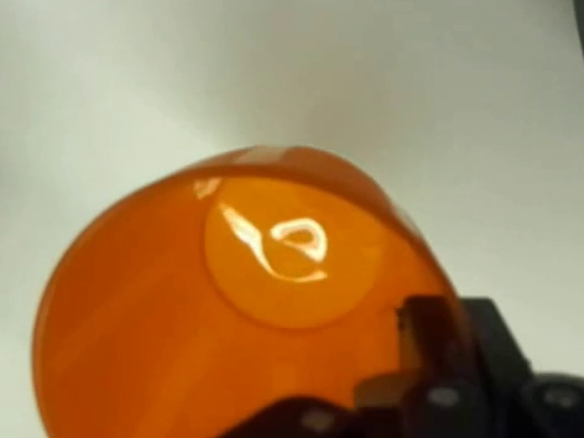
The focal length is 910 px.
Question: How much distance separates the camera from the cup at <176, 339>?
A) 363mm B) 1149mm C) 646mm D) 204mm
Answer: D

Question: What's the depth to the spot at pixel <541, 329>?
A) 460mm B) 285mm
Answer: B

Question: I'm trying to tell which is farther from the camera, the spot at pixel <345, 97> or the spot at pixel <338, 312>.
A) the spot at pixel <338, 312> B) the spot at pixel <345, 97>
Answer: B

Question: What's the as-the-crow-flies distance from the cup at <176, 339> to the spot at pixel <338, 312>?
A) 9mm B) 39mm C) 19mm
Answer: B

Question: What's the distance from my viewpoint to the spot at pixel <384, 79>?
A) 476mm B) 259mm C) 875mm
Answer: B

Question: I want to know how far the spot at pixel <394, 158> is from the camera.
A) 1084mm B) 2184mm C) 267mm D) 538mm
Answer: C

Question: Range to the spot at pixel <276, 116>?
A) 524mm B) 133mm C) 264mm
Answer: C

